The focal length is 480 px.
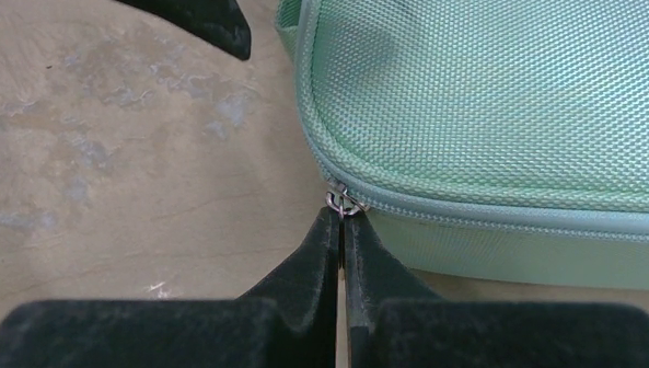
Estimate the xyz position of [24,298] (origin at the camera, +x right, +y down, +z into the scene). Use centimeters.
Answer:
(-13.8, 5.2, 22.5)

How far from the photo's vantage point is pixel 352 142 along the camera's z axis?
130 millimetres

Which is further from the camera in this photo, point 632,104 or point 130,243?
point 130,243

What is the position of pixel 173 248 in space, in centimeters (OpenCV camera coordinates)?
(-7.0, 3.0, 22.6)

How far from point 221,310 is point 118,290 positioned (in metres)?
0.209

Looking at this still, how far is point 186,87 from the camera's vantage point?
0.849ft

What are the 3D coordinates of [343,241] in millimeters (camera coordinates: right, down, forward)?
(5, 14, 115)

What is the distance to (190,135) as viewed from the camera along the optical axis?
0.812 feet

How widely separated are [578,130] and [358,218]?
0.062 metres

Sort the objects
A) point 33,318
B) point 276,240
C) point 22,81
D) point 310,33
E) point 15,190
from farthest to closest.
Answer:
point 22,81 → point 15,190 → point 276,240 → point 310,33 → point 33,318

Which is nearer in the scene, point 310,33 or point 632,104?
point 632,104

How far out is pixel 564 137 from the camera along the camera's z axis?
0.394 feet

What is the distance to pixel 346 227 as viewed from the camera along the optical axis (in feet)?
0.405

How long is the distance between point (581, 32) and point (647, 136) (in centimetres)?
3.6

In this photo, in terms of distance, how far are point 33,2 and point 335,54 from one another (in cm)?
25.0

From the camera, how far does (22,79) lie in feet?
0.897

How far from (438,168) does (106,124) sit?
19.8cm

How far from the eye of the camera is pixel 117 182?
0.242 metres

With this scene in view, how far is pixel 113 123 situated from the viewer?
25.5 centimetres

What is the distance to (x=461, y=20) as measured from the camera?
0.457 feet

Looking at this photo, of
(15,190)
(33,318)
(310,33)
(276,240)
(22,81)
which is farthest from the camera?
(22,81)

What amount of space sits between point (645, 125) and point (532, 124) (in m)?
0.029

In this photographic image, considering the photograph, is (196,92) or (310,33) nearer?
(310,33)
